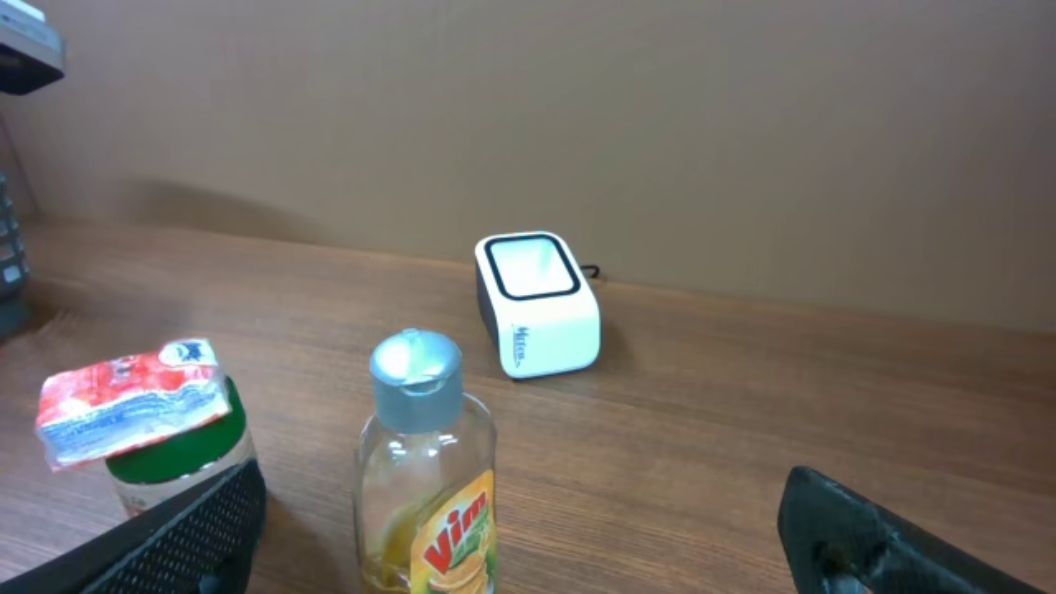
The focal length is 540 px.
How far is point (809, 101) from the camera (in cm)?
50.0
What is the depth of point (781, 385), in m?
0.450
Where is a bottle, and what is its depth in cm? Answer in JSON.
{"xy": [423, 495], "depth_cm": 18.7}
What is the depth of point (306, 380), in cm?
44.7
